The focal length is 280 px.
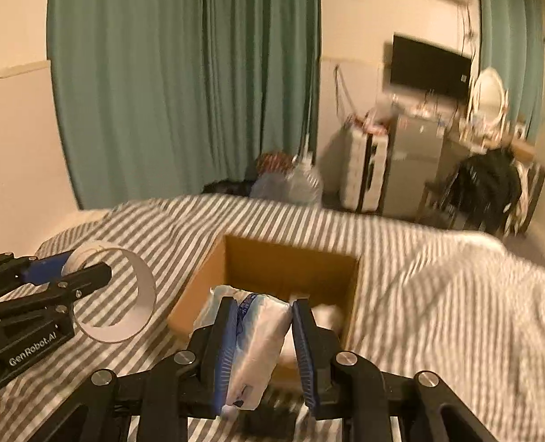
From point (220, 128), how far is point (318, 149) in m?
0.863

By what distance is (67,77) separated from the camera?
27.51 inches

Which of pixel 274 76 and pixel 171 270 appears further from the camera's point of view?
pixel 274 76

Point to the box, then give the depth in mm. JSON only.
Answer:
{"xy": [287, 265], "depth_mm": 443}

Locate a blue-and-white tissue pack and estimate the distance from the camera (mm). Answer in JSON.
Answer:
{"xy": [256, 345], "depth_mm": 103}

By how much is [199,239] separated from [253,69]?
78.67 inches

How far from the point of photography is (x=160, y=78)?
136.1 centimetres

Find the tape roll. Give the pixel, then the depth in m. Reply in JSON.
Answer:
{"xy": [117, 292], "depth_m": 0.399}

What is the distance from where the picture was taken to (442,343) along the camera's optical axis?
328mm

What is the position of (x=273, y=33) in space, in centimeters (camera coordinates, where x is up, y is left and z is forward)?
(155.0, -2.1, 188.7)

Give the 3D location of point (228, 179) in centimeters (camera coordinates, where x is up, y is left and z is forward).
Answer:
(38.7, 40.1, 251.9)

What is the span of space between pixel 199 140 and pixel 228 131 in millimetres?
323

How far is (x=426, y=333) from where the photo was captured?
0.332m

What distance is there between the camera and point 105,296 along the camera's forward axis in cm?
37.7

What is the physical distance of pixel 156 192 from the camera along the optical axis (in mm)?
1491

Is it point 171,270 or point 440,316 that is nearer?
point 440,316

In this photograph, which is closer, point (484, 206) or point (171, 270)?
point (171, 270)

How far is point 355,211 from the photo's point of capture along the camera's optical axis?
204.9 cm

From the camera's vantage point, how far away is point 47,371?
223 mm

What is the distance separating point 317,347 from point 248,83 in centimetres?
239.3
